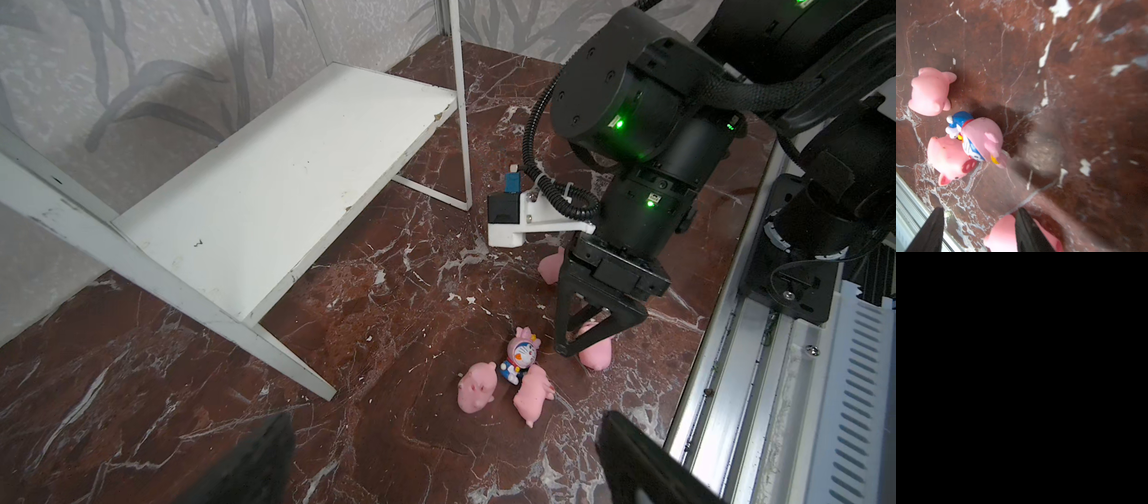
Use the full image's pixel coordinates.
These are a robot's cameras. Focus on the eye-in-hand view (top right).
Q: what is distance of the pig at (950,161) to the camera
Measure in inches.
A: Roughly 4 inches.
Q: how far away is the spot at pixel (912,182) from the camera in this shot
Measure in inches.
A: Roughly 8 inches.
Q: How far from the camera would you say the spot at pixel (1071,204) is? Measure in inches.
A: Roughly 4 inches.
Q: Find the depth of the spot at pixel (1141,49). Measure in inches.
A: Roughly 3 inches.
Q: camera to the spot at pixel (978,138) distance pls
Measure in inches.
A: Roughly 4 inches.
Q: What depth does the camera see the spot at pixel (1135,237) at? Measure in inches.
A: Roughly 4 inches.
